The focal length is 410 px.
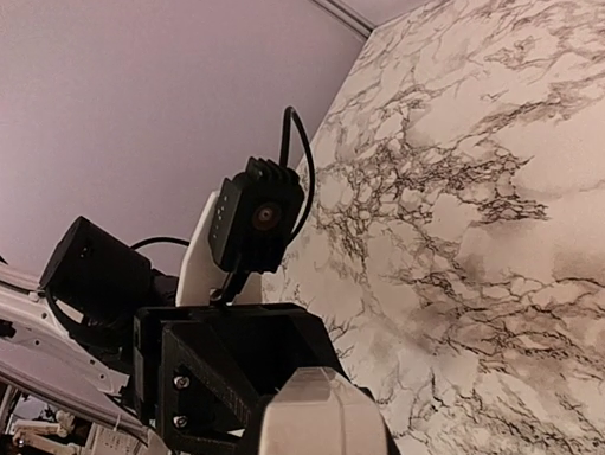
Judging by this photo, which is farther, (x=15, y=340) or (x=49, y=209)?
(x=49, y=209)

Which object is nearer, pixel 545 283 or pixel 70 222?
pixel 545 283

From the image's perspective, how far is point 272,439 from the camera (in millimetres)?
65

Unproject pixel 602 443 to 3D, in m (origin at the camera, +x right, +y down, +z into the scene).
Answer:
(0.146, 0.109, 0.144)

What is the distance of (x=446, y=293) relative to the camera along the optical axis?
0.29m

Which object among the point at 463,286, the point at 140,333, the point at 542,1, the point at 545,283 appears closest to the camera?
the point at 140,333

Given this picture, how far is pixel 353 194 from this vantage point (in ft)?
1.64

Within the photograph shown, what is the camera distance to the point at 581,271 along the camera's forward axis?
0.20 metres

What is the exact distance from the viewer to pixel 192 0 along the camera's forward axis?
0.69 metres

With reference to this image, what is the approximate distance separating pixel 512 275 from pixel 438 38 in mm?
375

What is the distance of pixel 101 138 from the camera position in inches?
26.89

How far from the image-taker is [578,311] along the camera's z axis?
7.57 inches

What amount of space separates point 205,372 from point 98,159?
65.7 centimetres

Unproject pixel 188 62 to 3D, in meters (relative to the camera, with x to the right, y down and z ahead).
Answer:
(-0.217, -0.311, 0.709)

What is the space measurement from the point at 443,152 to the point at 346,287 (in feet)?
0.55

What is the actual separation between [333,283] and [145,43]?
1.876 feet

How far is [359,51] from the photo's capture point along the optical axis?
2.654ft

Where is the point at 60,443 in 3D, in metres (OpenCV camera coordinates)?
(-0.850, 0.778, 1.137)

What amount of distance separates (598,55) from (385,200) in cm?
26.1

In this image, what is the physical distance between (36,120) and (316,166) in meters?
0.54

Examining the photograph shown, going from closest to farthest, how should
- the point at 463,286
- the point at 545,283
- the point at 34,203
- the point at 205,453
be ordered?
1. the point at 205,453
2. the point at 545,283
3. the point at 463,286
4. the point at 34,203

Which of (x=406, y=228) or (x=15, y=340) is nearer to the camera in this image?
(x=406, y=228)

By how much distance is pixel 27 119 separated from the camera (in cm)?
63.0
